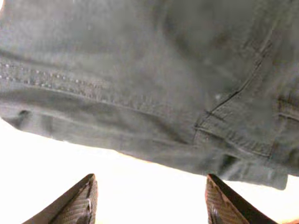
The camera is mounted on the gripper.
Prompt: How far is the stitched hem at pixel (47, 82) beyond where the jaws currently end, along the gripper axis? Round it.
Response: 7 centimeters

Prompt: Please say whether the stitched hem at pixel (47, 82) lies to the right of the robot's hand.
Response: no

